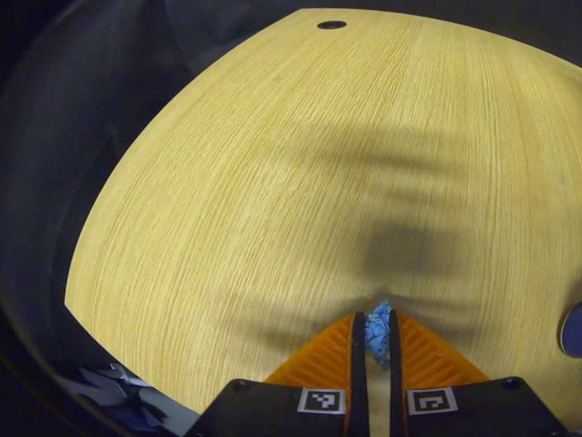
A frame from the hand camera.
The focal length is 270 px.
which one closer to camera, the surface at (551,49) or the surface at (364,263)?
The surface at (364,263)
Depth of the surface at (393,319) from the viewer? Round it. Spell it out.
Twelve centimetres
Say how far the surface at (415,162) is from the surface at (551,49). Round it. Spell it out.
Fifty-six centimetres
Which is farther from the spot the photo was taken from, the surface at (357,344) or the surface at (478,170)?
The surface at (478,170)
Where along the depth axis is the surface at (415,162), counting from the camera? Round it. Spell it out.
Nineteen centimetres
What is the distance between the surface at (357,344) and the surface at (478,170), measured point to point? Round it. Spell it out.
Eighteen centimetres
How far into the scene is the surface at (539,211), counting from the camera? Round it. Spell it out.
Fifteen centimetres
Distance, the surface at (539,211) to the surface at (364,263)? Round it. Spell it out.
Sixteen centimetres
